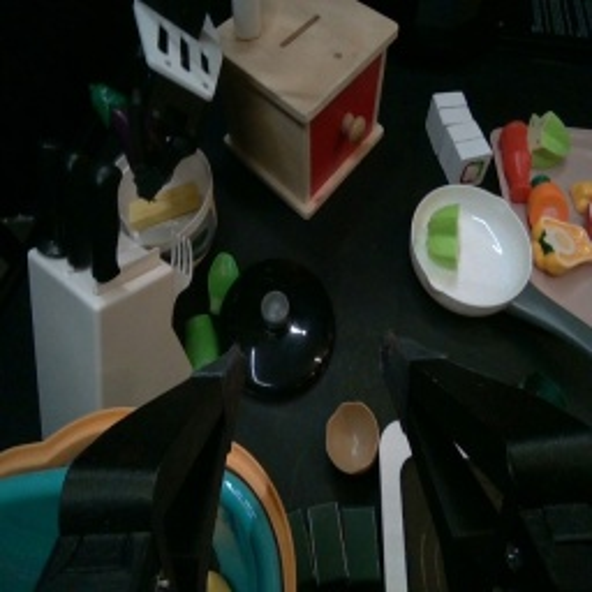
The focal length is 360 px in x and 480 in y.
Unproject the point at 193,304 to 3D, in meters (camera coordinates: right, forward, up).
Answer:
(-0.111, 0.386, -0.004)

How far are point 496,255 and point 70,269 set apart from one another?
1.311 ft

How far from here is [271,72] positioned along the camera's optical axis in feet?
1.238

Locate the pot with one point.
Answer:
(278, 329)

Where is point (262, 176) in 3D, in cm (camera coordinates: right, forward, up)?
(-4.3, 44.9, 11.3)

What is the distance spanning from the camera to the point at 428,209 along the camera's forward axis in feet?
1.331

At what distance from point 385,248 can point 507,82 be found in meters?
0.308

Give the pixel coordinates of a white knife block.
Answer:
(102, 324)

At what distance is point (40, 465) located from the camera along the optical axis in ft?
0.607

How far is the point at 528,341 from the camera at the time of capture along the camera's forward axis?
36.0cm

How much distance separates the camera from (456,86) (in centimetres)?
52.4

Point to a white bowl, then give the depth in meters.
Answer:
[475,243], 0.402 meters

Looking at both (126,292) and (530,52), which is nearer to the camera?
(126,292)

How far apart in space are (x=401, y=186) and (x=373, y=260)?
9.5 cm

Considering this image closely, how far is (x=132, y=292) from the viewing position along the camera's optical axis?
0.241m

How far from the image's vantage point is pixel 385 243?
0.413 metres

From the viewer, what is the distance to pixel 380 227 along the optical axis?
16.62 inches

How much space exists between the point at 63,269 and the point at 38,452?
90mm

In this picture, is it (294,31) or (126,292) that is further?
(294,31)

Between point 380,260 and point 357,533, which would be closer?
point 357,533
